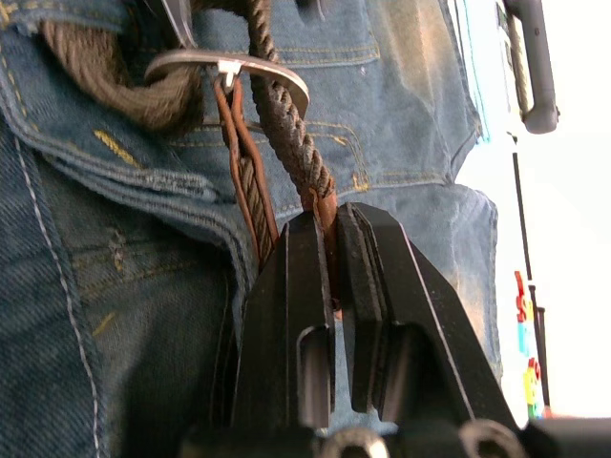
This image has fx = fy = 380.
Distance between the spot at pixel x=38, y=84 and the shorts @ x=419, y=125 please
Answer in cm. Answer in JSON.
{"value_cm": 26.8}
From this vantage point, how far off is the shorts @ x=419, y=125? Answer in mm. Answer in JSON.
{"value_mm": 303}
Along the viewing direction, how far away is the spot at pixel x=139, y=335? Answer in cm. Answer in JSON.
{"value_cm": 10.5}
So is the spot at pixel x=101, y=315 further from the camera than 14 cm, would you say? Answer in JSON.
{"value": false}
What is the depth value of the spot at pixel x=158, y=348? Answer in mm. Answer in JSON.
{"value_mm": 109}
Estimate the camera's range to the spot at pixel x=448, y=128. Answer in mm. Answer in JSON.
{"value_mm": 364}
